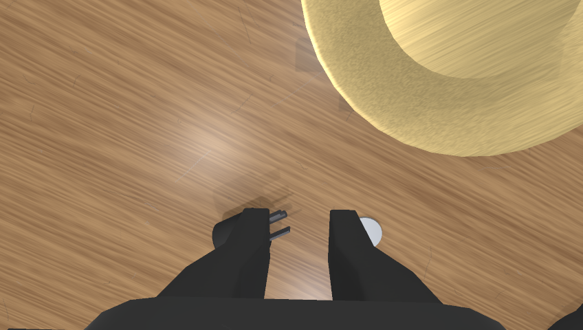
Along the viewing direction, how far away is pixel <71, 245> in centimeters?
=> Around 26.3 centimeters.
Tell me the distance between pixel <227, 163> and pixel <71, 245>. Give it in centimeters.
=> Around 13.1 centimeters.
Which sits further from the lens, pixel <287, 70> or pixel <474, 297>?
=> Pixel <474, 297>.
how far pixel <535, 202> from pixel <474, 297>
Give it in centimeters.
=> Around 8.0 centimeters.
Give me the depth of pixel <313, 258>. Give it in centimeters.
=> Around 26.1 centimeters.
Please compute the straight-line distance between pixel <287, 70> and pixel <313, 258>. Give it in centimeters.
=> Around 13.1 centimeters.
